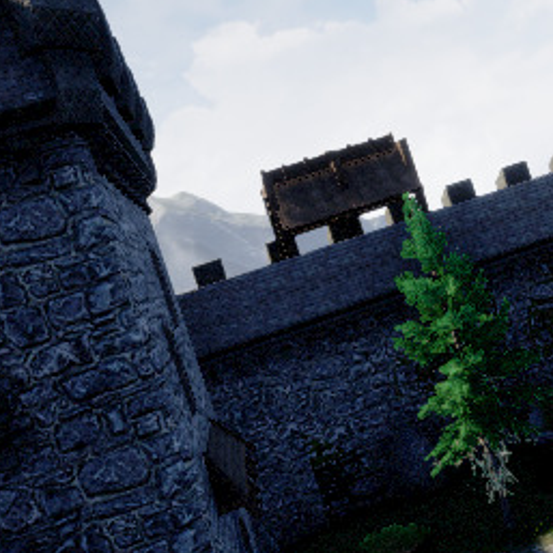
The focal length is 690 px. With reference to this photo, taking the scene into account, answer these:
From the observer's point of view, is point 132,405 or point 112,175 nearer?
point 132,405

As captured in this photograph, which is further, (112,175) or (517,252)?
(517,252)

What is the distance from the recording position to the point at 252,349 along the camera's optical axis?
89.7 ft

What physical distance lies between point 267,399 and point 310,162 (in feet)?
33.3

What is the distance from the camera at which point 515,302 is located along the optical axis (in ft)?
93.4

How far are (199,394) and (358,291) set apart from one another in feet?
32.1

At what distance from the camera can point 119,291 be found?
13.6 meters

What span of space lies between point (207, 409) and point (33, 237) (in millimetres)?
9292

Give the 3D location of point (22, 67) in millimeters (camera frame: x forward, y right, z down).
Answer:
(12974, -4545, -3806)

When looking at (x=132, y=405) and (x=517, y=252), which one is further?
(x=517, y=252)

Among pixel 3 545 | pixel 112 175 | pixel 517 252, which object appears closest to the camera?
pixel 3 545

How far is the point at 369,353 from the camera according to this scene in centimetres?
2804

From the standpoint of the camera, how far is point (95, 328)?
13478 mm

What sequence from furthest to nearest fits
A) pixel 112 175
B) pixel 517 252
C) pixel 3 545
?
pixel 517 252
pixel 112 175
pixel 3 545

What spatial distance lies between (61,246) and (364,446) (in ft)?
59.3

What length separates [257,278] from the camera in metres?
27.3

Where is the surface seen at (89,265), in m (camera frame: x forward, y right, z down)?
(13.48, -3.47, -0.22)

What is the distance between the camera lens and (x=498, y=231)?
27.9 metres

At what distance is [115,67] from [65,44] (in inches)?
109

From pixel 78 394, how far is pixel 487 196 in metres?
19.9

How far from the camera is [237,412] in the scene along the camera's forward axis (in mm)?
27703

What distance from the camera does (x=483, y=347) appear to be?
69.5 ft

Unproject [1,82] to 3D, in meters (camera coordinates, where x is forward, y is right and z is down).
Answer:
(12.95, -4.91, -3.51)
